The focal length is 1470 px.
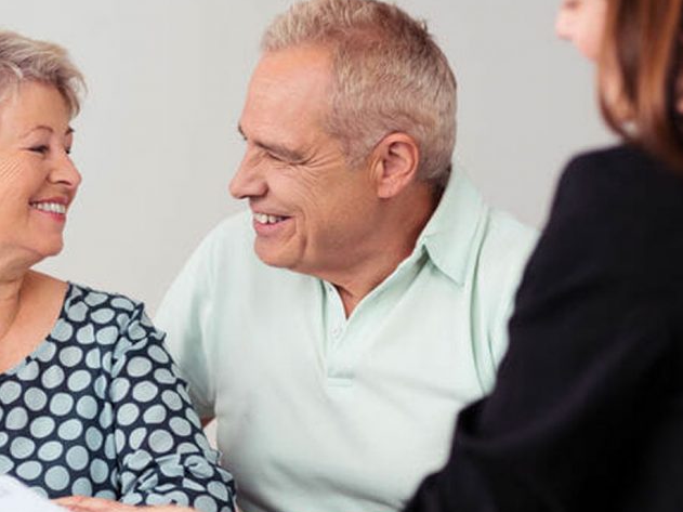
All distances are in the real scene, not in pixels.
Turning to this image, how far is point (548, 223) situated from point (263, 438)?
1.23m

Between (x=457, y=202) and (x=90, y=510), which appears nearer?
(x=90, y=510)

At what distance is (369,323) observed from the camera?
88.4 inches

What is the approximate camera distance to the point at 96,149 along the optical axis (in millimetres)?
4388

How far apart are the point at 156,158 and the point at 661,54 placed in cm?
342

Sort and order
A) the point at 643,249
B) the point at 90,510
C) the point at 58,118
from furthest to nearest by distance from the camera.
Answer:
the point at 58,118 → the point at 90,510 → the point at 643,249

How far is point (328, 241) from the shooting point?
2.24 metres

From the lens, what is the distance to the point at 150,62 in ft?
14.4

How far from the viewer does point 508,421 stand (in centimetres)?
115

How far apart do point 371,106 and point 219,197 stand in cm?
225

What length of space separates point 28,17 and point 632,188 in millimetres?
3492

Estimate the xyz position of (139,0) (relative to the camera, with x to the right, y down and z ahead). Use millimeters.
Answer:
(-610, -771, 4393)

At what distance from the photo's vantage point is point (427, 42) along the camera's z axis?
225cm

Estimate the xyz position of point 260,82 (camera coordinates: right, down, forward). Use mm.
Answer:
(-125, -267, 2257)

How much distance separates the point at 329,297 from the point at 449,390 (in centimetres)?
26

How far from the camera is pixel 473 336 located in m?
2.18

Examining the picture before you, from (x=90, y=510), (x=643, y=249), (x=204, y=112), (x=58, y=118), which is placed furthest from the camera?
(x=204, y=112)

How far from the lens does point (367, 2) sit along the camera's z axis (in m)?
2.28

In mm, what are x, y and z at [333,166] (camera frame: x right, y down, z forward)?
(-12, -137, 2242)

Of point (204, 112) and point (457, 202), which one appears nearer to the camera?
point (457, 202)

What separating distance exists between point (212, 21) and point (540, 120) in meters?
1.06

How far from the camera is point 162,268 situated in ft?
14.6

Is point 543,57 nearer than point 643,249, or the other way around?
point 643,249
